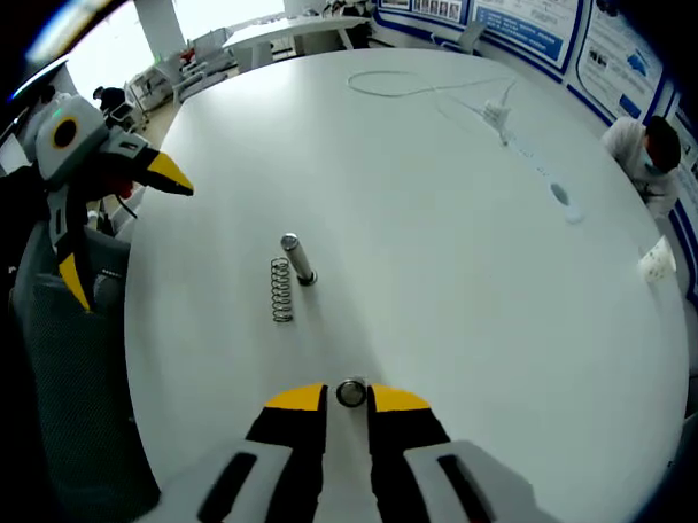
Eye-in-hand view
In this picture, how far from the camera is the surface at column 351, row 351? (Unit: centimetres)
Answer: 17.2
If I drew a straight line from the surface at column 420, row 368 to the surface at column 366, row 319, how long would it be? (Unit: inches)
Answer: 2.2
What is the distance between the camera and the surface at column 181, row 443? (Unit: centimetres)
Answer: 13.0
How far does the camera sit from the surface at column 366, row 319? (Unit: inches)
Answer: 7.2
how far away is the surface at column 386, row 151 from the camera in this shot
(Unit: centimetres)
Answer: 27.0
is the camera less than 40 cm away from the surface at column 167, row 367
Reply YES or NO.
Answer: YES
